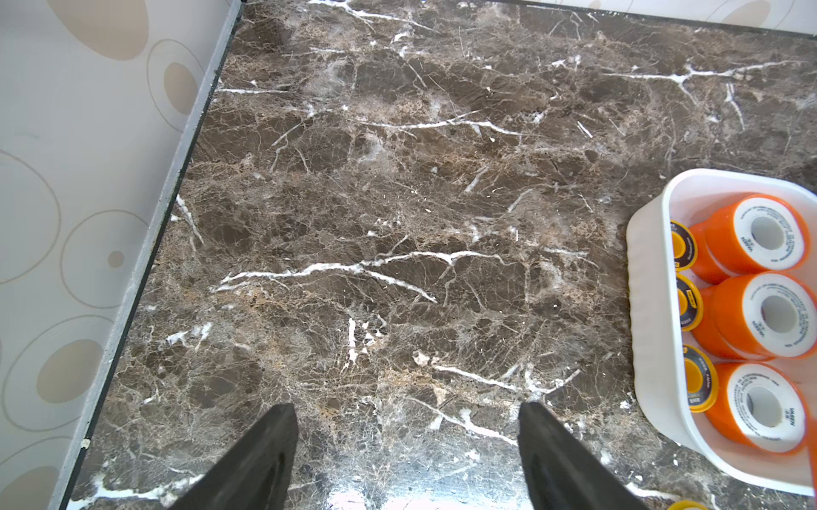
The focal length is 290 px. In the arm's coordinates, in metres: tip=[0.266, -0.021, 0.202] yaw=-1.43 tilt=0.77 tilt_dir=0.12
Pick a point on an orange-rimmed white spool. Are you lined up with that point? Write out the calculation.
Orange-rimmed white spool: at (744, 245)
Where the gripper would land if lowered vertically: (401, 372)
Error right in the picture ≈ 0.324 m
Error up in the picture ≈ 0.107 m
Picture right, in the arm's axes = (cos(yaw), sin(yaw)) = (cos(-1.43), sin(-1.43)) = (0.140, -0.990)
Picture up, in the arm's axes = (-sin(yaw), cos(yaw)) = (0.990, 0.140)
Move = error right × picture right + error up × picture up = 0.324 × (0.140, -0.990) + 0.107 × (0.990, 0.140) = (0.151, -0.306) m
New position = tip + move = (0.266, -0.021) + (0.151, -0.306) = (0.417, -0.327) m
Distance to move = √(0.151² + (-0.306)²) = 0.341 m
Lined up (within 0.02 m)? 0.341 ≥ 0.02, so no
